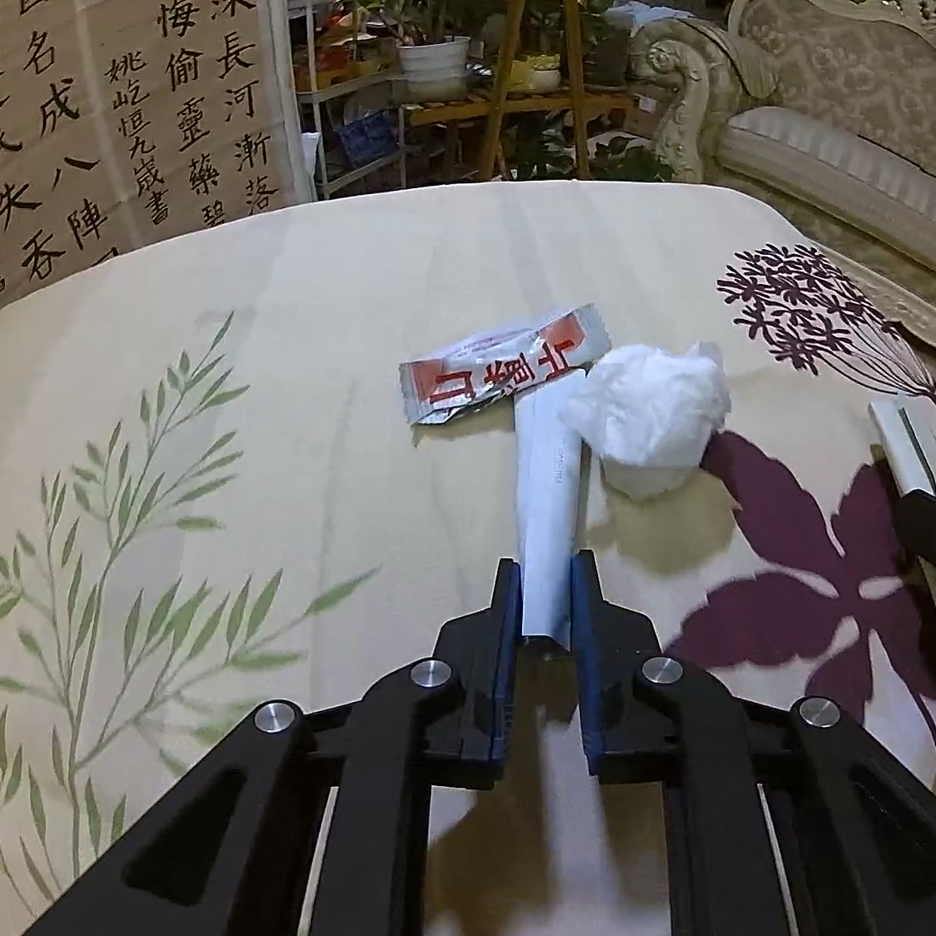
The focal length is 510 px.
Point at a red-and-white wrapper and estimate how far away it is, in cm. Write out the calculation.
Position in the image: (485, 367)
Opposite edges: (404, 400), (602, 321)
Size in pixels = √((602 - 404)² + (400 - 321)²) = 213 px
Physical size ≈ 6.8 cm
Depth = focal length · physical size / size in pixels = 510 · 6.8 / 213 = 16.3 cm
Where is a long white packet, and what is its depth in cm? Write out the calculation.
Position in the image: (549, 450)
Opposite edges: (516, 506), (577, 508)
Size in pixels = √((577 - 516)² + (508 - 506)²) = 61 px
Physical size ≈ 1.6 cm
Depth = focal length · physical size / size in pixels = 510 · 1.6 / 61 = 13.4 cm
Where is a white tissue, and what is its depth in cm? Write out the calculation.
Position in the image: (646, 409)
Opposite edges: (616, 349), (696, 466)
Size in pixels = √((696 - 616)² + (466 - 349)²) = 142 px
Physical size ≈ 3.9 cm
Depth = focal length · physical size / size in pixels = 510 · 3.9 / 142 = 14.0 cm
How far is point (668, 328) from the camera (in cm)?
20.3
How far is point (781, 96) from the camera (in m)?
1.43
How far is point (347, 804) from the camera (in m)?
0.05
